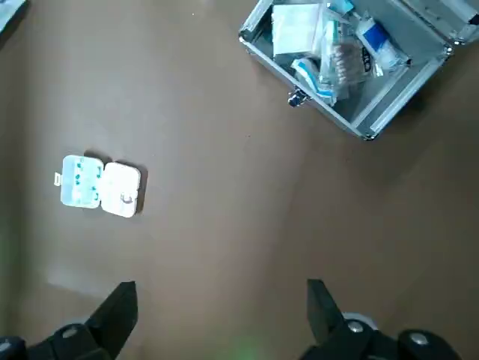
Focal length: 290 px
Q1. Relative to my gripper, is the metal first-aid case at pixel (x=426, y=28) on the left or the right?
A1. Right

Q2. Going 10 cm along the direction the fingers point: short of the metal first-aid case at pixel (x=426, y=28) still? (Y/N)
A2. Y

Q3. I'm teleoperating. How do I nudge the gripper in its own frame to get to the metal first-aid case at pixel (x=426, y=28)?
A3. Right 25.3 cm; up 22.8 cm; forward 25.2 cm

